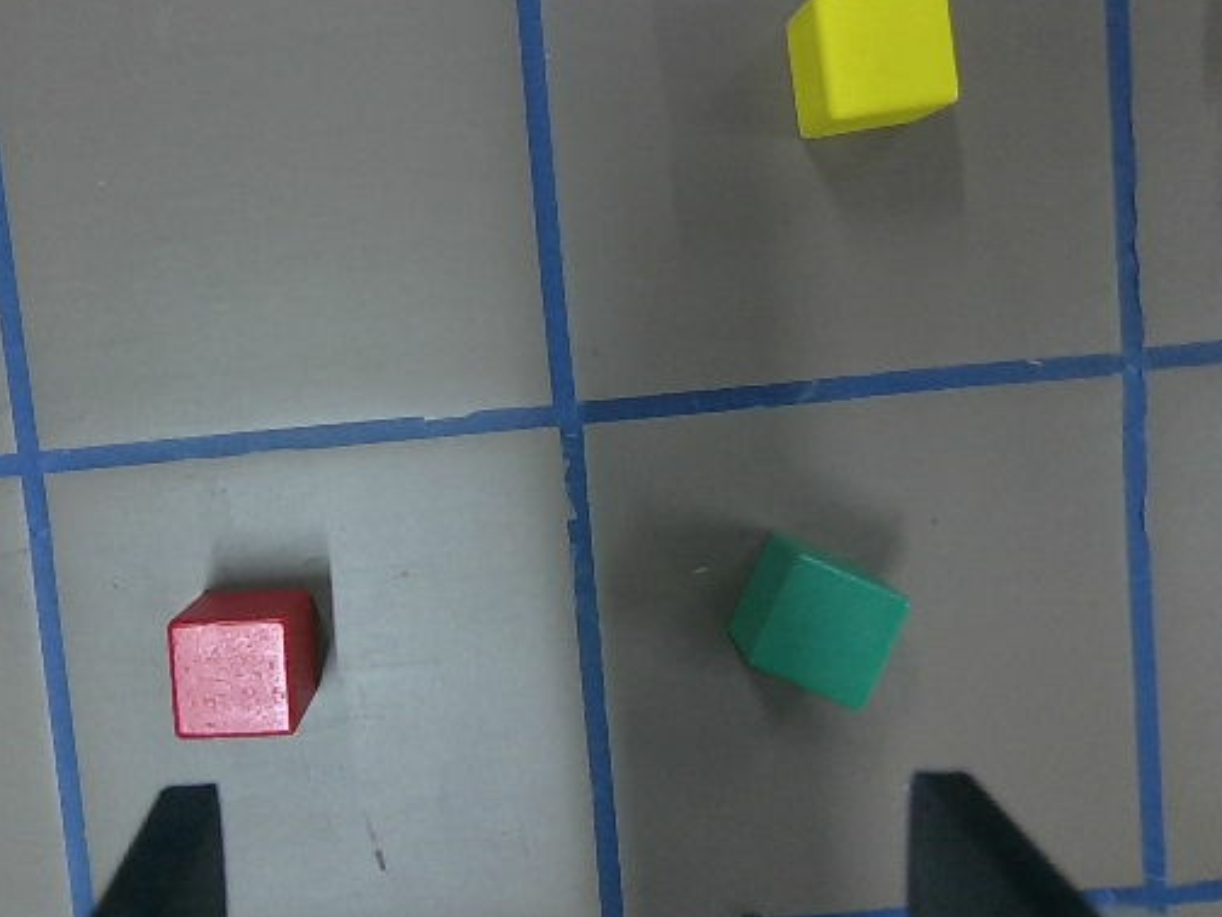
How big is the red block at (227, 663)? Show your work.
True span ≈ 6.7 cm
Edge pixels: (170, 663), (321, 663)
Span in the image = 321 - 170 = 151 px
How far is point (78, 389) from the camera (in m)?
0.495
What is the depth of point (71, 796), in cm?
51.1
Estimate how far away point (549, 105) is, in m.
0.478
